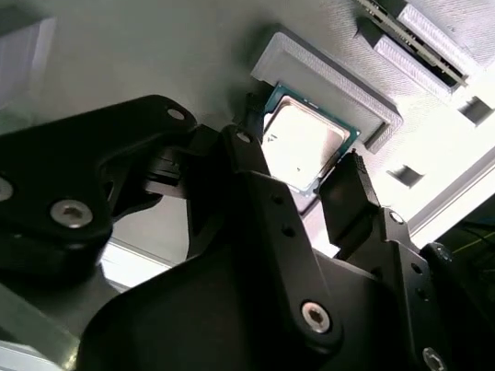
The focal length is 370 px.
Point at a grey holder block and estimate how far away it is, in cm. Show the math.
Position in the image: (290, 62)
Edge pixels: (265, 50), (394, 131)
Span in the image = √((394 − 265)² + (131 − 50)²) = 152 px
Physical span ≈ 5.7 cm
Depth = focal length × physical span / span in the image = 370 × 5.7 / 152 = 13.9 cm
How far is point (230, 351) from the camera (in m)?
0.065
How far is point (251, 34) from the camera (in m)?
0.131
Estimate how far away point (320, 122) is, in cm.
13.7
